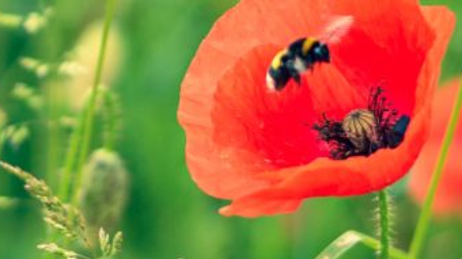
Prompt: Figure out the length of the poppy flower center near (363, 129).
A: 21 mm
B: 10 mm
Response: A

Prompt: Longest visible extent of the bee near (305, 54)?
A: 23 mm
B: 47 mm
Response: A

